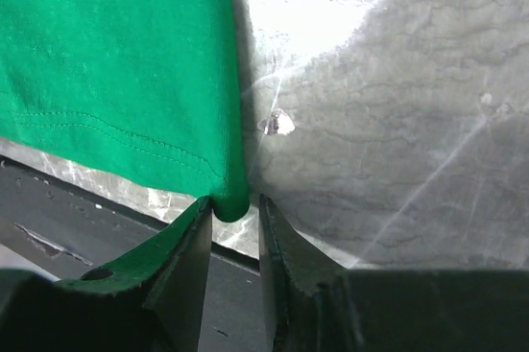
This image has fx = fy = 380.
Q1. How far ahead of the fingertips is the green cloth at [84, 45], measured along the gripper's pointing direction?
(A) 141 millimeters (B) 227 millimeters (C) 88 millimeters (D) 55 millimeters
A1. (D) 55 millimeters

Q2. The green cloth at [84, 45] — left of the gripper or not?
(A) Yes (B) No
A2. (A) Yes

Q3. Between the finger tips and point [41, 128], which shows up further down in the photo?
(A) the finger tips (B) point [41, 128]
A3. (A) the finger tips

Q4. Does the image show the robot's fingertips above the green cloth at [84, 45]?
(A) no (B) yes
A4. (A) no

